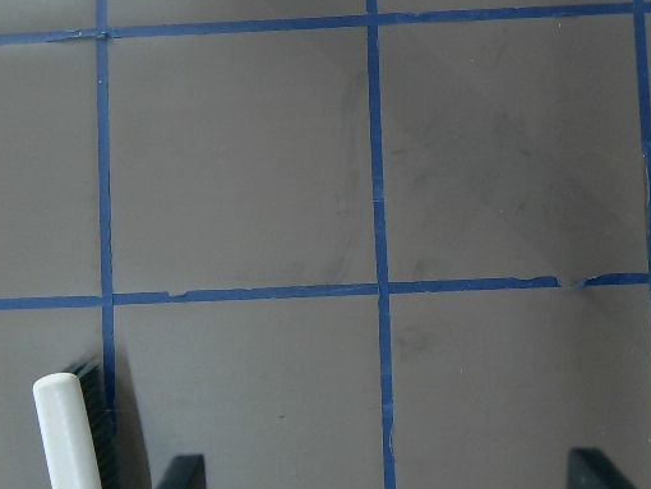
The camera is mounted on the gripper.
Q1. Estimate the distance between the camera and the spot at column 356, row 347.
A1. 51.7 cm

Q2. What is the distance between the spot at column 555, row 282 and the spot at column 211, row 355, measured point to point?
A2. 30.9 cm

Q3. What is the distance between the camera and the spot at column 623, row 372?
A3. 50.5 cm

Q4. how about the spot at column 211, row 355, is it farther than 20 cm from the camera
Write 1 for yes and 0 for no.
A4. 1

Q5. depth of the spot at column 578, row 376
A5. 50.7 cm

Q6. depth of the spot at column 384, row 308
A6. 51.7 cm

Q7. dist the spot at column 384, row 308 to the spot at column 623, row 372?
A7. 21.5 cm

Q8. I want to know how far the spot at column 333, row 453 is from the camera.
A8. 51.6 cm

